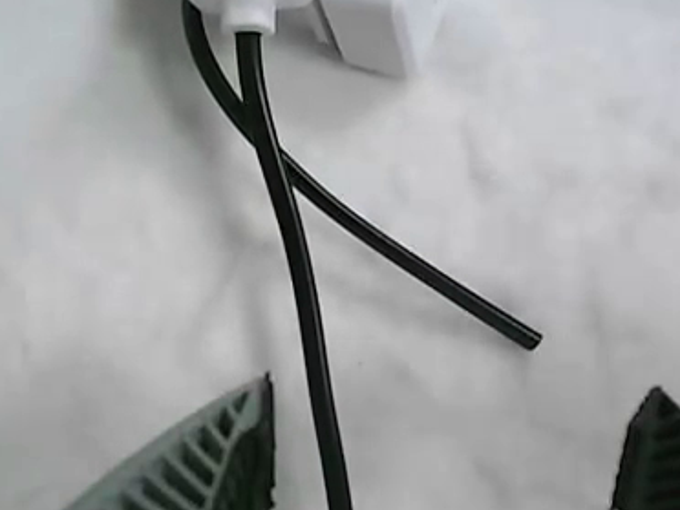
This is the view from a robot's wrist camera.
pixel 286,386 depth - 174 mm
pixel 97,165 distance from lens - 183 mm
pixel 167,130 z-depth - 184 mm
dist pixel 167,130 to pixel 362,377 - 70 mm
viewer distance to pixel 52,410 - 171 mm
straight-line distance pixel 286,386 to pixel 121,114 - 72 mm
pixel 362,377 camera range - 174 mm
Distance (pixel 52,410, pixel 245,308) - 45 mm
